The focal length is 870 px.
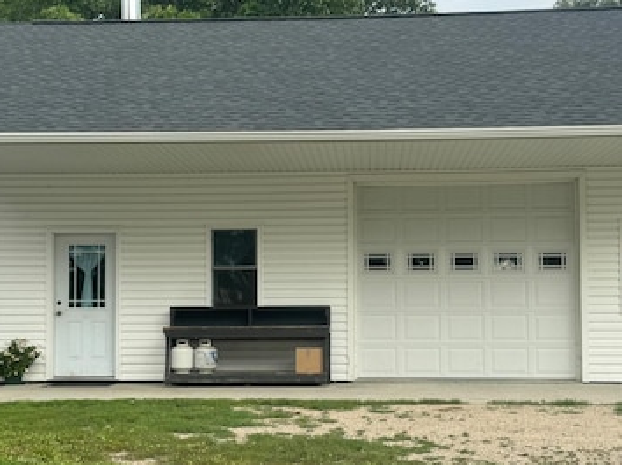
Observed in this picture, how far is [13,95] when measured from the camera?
36.5 feet

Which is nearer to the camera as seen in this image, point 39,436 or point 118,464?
point 118,464

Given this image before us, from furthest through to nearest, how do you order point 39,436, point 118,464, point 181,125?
1. point 181,125
2. point 39,436
3. point 118,464

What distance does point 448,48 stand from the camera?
1278 cm

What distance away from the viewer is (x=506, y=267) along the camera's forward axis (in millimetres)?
11648

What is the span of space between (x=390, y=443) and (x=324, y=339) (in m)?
4.22

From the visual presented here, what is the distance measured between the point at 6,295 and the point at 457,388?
5994 millimetres

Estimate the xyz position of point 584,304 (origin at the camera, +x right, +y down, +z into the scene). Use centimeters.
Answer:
(352, 93, 1122)

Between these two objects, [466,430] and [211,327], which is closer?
[466,430]

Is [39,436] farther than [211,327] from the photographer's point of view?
No

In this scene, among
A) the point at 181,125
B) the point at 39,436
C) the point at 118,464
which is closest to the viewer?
the point at 118,464

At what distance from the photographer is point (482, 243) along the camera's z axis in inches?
460

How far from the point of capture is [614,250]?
11251mm

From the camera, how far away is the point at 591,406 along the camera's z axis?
9104 mm

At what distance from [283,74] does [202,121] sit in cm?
212

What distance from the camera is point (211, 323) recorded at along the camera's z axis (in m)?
11.4

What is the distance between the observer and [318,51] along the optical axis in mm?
12828

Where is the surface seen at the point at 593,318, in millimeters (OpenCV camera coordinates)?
(3632, 1112, 11221)

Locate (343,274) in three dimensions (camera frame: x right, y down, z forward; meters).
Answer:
(0.43, 0.56, 11.45)

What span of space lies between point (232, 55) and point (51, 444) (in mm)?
7511

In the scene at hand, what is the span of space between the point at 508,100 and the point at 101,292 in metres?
5.83

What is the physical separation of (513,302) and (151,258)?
4.86 metres

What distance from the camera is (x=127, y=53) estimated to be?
13.0m
